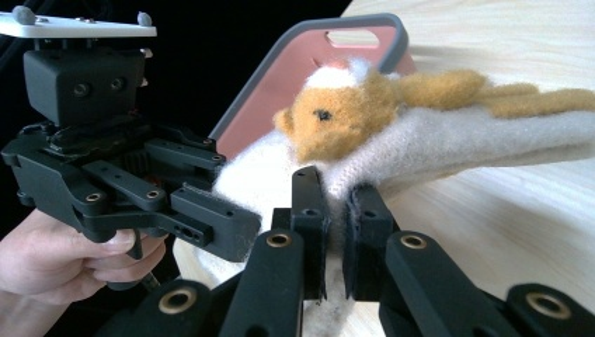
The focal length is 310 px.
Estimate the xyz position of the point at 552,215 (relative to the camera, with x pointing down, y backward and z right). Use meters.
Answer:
(0.031, -0.202, 0.170)

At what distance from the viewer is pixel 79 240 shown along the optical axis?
0.158 meters

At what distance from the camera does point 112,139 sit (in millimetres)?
164

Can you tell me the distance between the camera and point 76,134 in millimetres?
156

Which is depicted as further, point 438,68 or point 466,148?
point 438,68

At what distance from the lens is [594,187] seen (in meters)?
0.195

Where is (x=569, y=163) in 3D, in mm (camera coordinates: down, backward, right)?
(-3, -210, 188)

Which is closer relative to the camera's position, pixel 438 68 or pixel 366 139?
pixel 366 139

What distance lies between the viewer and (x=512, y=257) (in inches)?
8.02

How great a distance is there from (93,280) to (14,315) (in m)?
0.058

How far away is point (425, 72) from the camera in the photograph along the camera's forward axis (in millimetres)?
331

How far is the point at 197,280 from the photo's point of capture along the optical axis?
0.406 m

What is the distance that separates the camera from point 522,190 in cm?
21.9

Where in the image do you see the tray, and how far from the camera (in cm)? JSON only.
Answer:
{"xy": [281, 63], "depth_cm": 39.7}

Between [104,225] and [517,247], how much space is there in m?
0.244

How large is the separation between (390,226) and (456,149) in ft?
0.131

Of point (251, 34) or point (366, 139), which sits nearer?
point (366, 139)

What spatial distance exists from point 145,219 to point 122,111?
84 millimetres
